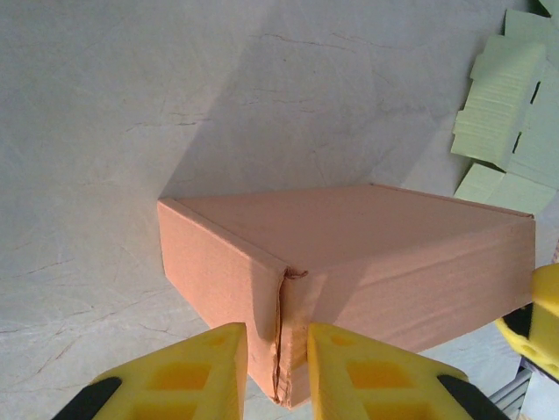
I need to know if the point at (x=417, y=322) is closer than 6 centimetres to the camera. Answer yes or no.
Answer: no
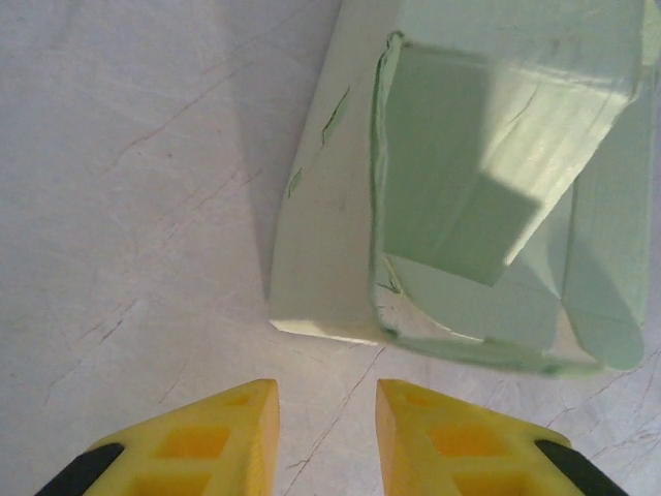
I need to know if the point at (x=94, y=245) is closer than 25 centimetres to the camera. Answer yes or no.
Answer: yes
